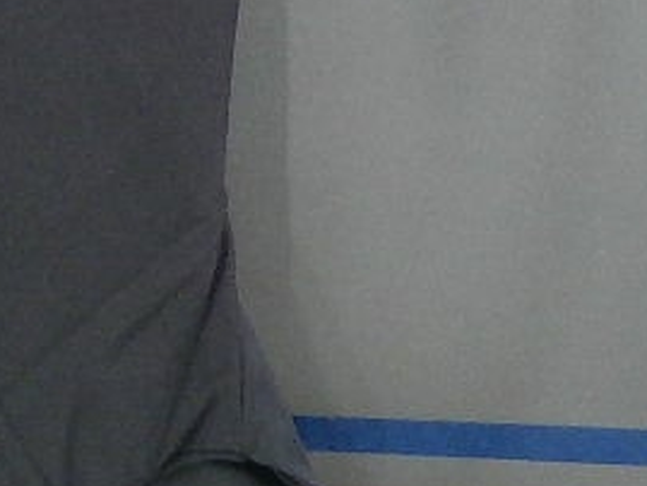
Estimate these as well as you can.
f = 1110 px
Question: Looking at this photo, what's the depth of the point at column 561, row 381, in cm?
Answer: 31

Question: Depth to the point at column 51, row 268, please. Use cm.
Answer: 31

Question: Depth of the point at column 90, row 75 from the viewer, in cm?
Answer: 31

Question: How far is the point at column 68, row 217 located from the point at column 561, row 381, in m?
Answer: 0.14

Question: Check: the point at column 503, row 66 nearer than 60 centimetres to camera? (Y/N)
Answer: Y

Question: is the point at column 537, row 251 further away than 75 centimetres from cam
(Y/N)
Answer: N

